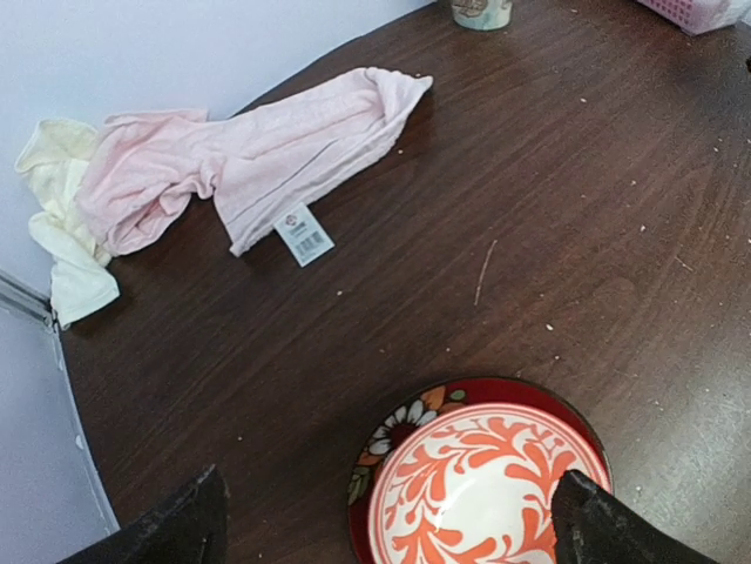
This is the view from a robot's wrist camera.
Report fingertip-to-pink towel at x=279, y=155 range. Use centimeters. 31.5 cm
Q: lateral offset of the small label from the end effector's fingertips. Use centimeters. left 7.6 cm
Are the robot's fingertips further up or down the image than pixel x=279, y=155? down
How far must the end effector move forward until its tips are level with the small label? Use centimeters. 24.7 cm
